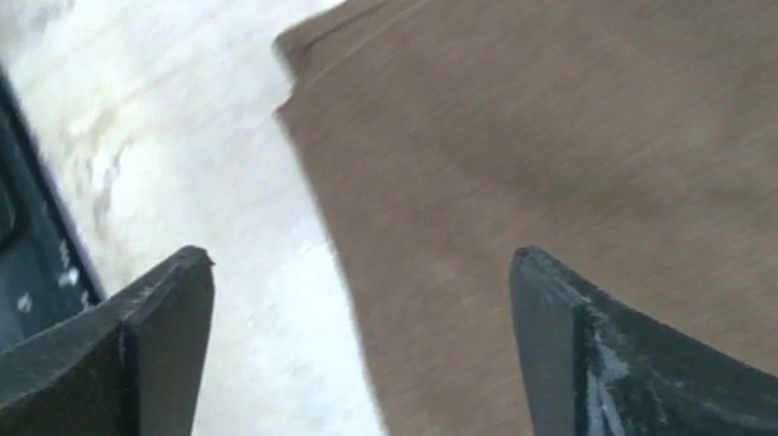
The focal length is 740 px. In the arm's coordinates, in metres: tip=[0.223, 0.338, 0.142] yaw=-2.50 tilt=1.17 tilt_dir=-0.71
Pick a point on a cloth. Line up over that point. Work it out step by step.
Cloth: at (712, 82)
Where the gripper would land: (530, 299)
Error right in the image ~ 0.066 m
Error up in the image ~ 0.067 m
Image right, in the arm's axes = (cos(yaw), sin(yaw)) = (cos(-2.50), sin(-2.50)) = (-0.801, -0.598)
Image up, in the arm's axes = (-sin(yaw), cos(yaw)) = (0.598, -0.801)
Move = error right * image right + error up * image up = 0.066 * (-0.801, -0.598) + 0.067 * (0.598, -0.801) = (-0.013, -0.093) m
New position = tip + move = (0.223, 0.338) + (-0.013, -0.093) = (0.210, 0.245) m
Distance to move = sqrt((-0.013)**2 + (-0.093)**2) = 0.094 m
Lined up already (within 0.02 m)? 0.094 >= 0.02, so no
